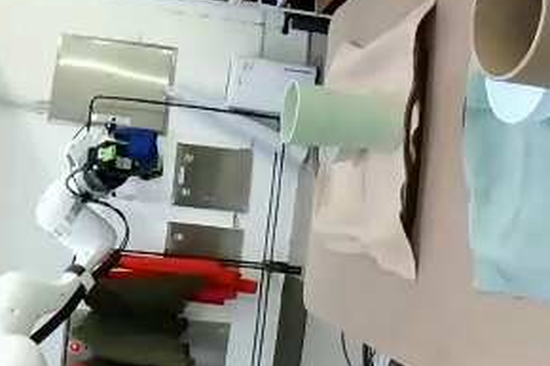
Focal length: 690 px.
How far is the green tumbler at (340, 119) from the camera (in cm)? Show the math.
Actual size: about 7.7 cm
Endpoints: (338, 147), (344, 91)
Size in pixels = sqrt((344 - 338)^2 + (147 - 91)^2) = 56 px
Depth = focal length * actual size / size in pixels = 690 * 7.7 / 56 = 94.9 cm
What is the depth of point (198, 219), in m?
4.602
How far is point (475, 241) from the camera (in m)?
0.661
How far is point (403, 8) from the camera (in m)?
0.939
